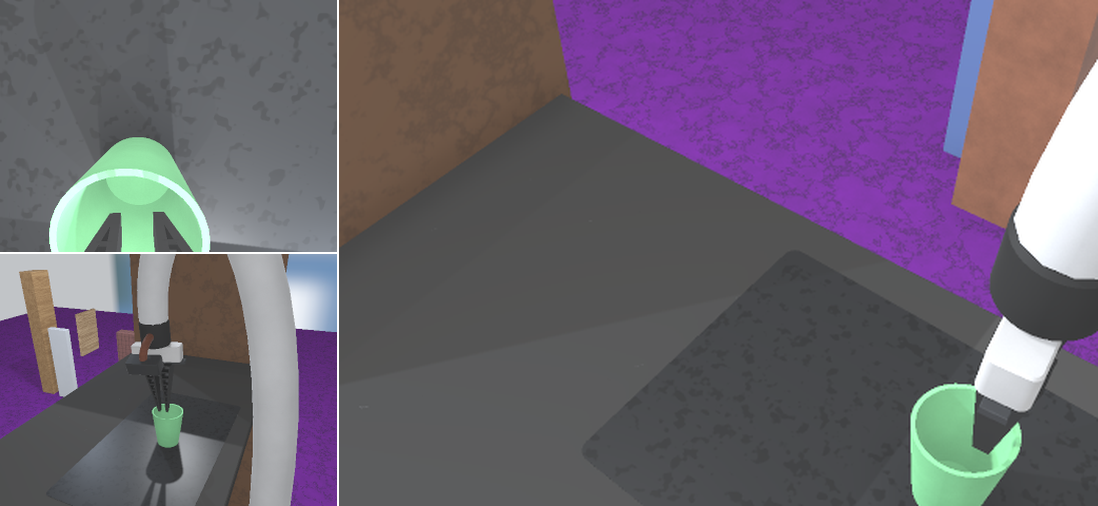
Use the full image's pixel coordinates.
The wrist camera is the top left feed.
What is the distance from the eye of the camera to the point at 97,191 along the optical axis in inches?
7.60

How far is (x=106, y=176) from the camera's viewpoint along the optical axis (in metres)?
0.13

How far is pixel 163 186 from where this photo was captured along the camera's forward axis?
0.695 feet

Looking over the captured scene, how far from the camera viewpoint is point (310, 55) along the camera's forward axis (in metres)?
0.20

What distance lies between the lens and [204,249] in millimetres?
141

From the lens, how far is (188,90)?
0.20 m

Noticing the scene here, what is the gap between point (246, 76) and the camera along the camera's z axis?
201mm

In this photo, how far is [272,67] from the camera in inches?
7.86

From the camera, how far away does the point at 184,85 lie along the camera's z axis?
0.658ft
